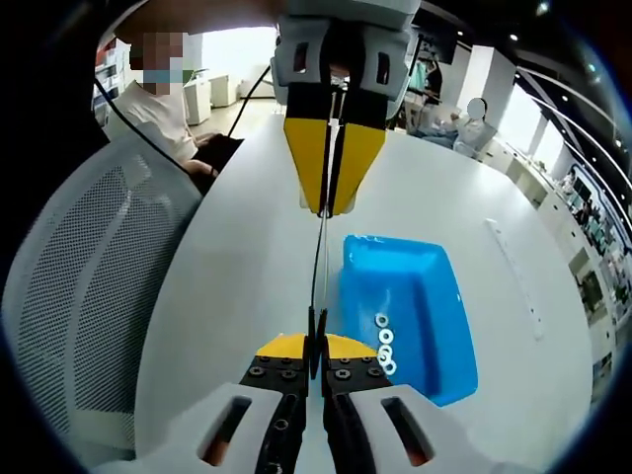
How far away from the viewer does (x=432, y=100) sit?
1.552 metres

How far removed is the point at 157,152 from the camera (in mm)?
201

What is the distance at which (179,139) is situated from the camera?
0.594 meters

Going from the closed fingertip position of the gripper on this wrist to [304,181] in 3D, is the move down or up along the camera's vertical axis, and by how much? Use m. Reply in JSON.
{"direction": "up", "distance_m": 0.090}

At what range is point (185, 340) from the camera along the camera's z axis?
0.516 feet

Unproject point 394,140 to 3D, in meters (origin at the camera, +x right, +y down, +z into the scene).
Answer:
(0.238, -0.316, 0.573)

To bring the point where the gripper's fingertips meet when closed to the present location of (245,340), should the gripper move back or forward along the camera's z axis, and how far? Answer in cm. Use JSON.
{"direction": "forward", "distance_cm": 4.7}

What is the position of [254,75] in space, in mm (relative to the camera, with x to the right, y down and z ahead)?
(-1274, -3271, 3012)

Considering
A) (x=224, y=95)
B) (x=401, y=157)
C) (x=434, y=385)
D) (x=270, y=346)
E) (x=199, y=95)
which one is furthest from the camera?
(x=224, y=95)

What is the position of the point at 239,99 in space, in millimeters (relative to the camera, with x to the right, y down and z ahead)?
(-1652, -2958, 3384)

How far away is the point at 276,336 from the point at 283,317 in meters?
0.021

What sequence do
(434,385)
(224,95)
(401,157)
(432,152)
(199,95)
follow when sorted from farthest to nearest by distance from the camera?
(224,95)
(199,95)
(432,152)
(401,157)
(434,385)

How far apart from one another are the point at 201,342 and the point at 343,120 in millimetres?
212

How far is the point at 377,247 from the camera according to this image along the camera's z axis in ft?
0.683

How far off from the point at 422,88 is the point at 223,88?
3.245 metres

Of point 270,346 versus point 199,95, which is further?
point 199,95

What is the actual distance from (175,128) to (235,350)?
806 mm

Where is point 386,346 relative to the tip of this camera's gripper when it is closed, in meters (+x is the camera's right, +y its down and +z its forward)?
(0.062, 0.040, 0.052)

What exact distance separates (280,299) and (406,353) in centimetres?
14.1

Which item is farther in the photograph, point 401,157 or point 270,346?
point 401,157

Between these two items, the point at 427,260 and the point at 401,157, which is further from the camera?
the point at 401,157

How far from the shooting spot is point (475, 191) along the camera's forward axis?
458mm

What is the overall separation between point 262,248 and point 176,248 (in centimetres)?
13.4

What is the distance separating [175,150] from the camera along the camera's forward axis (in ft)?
1.913

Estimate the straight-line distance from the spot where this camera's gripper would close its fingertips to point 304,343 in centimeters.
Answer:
3.5

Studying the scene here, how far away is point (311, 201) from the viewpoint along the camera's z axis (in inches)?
3.87

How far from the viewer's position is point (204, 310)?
18.3 centimetres
